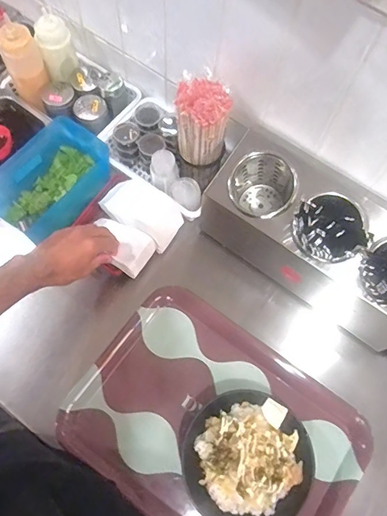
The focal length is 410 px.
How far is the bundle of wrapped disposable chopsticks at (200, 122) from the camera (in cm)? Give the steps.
Opposite edges: (208, 78), (189, 164)
Actual size ≈ 14.4 cm
Size in pixels = √((208 − 189)² + (164 − 78)²) = 88 px
Depth = focal length × actual size ÷ size in pixels = 410 × 14.4 ÷ 88 = 67.1 cm
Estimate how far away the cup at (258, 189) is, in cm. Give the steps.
Opposite edges: (227, 184), (297, 184)
Actual size ≈ 12.0 cm
Size in pixels = 297 − 227 = 70 px
Depth = focal length × actual size ÷ size in pixels = 410 × 12.0 ÷ 70 = 70.3 cm
